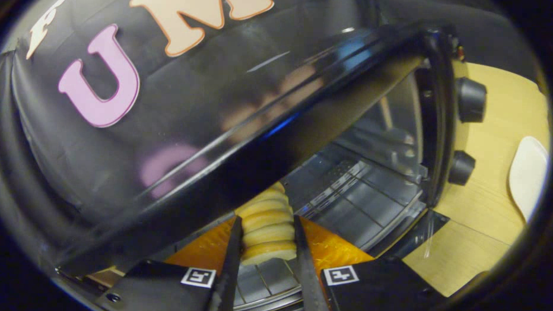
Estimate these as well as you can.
| nearest to cam (point (x=380, y=158)|point (x=425, y=159)) | point (x=425, y=159) |
| line length point (x=425, y=143) to point (x=380, y=158) | 0.062 m |
| point (x=388, y=138) depth from viewpoint | 0.134 m |
